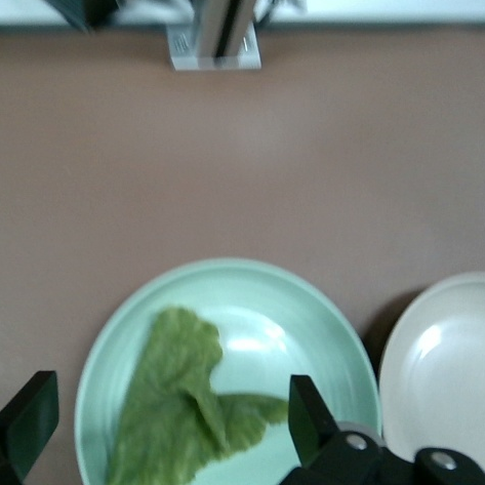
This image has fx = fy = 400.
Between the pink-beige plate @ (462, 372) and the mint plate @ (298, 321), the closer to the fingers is the mint plate.
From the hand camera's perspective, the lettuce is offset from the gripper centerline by 5.4 cm down.
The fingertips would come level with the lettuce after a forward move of 8.4 cm.
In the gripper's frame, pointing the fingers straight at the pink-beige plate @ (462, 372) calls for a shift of 20.8 cm right and 4.6 cm down.
